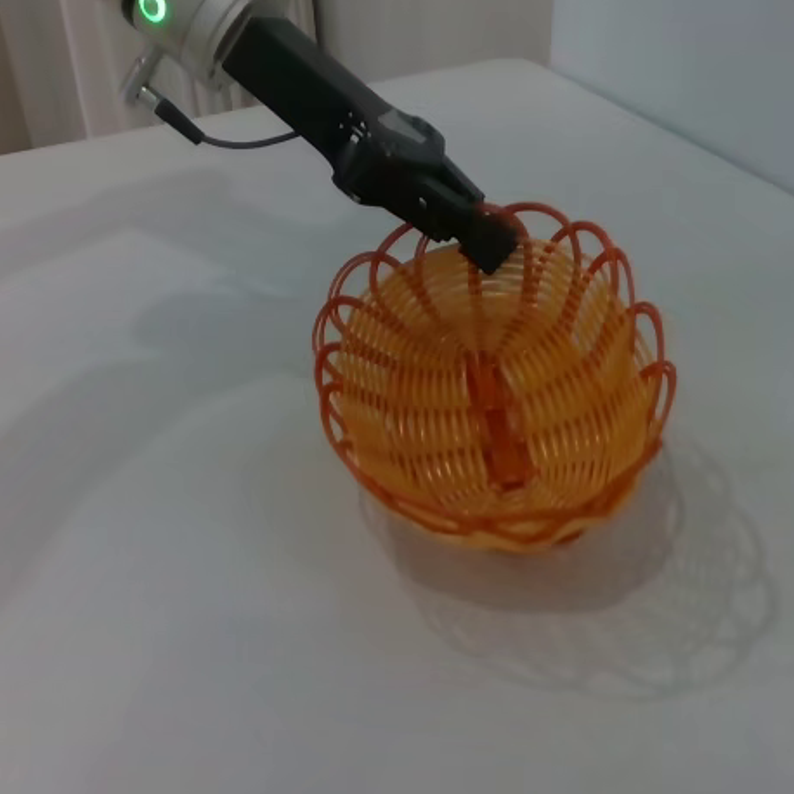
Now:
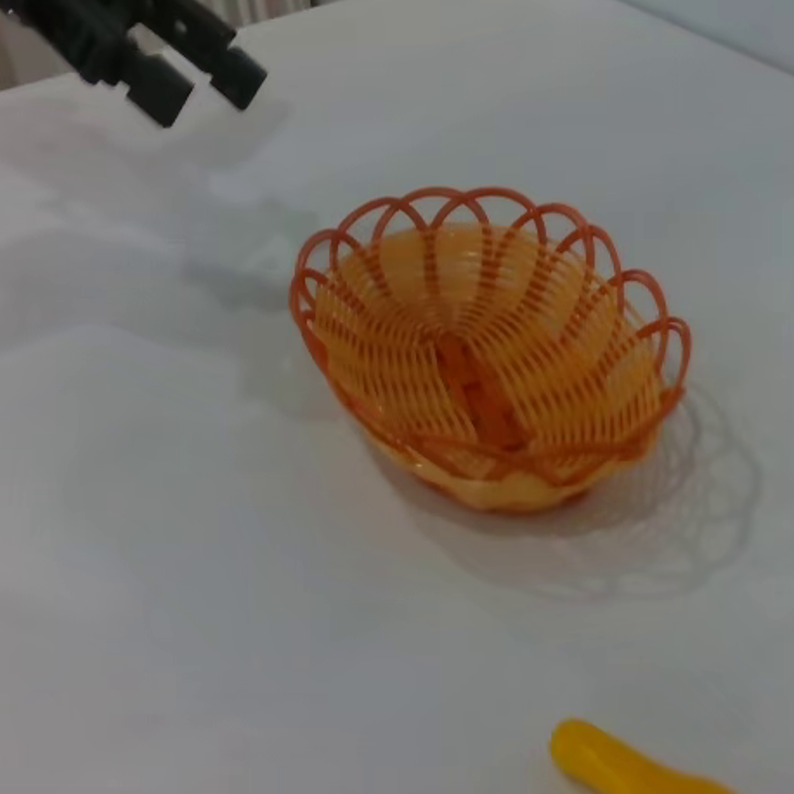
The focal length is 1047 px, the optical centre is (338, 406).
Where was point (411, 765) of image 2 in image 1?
out of view
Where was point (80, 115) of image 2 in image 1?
[105, 179]
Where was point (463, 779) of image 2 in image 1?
out of view
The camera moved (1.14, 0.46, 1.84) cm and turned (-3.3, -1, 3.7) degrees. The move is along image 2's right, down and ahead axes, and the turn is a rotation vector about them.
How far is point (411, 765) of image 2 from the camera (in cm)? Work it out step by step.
Match in image 1: out of view, so can't triangulate
Depth by eye ≈ 28.6 cm
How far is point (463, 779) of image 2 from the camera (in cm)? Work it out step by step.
Match in image 1: out of view, so can't triangulate
Depth by eye ≈ 28.0 cm
